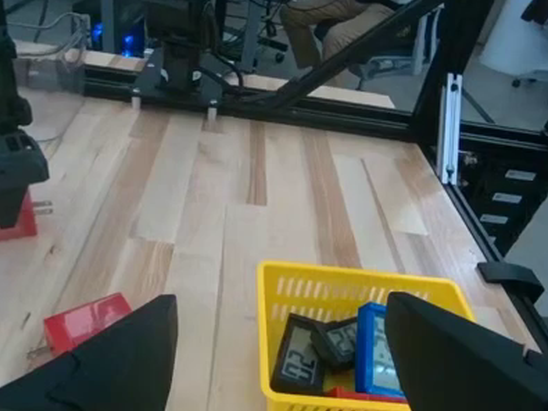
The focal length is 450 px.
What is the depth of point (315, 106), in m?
0.698
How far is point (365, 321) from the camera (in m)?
0.305
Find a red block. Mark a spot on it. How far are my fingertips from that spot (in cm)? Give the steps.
Where the fingertips would meet: at (288, 314), depth ≈ 11.0 cm
Red block: at (70, 326), depth ≈ 29.9 cm
Ahead = object depth − fingertip depth = 29.9 − 11.0 = 18.9 cm
Right of the fingertips ≈ -12.8 cm
Down from the fingertips ≈ 4.2 cm
Straight-line distance = √(ahead² + right² + down²) = √(18.9² + (-12.8)² + 4.2²) = 23.2 cm
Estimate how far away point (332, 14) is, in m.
2.280
